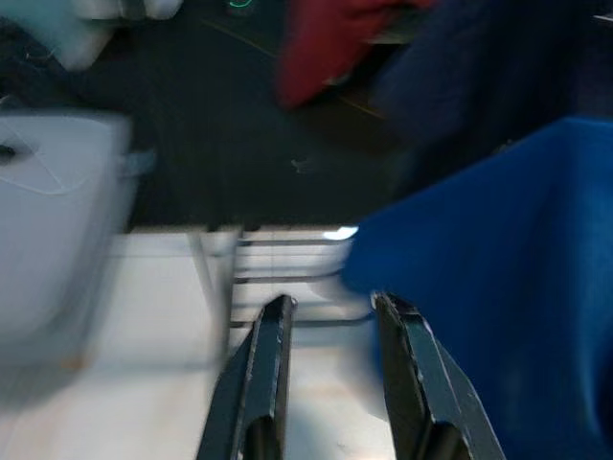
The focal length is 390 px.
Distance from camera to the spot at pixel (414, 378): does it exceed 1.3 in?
yes
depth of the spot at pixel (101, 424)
31.8 in
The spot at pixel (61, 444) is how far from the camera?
31.2 in
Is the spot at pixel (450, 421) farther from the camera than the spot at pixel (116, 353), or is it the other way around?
the spot at pixel (116, 353)
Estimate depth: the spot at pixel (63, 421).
32.1 in
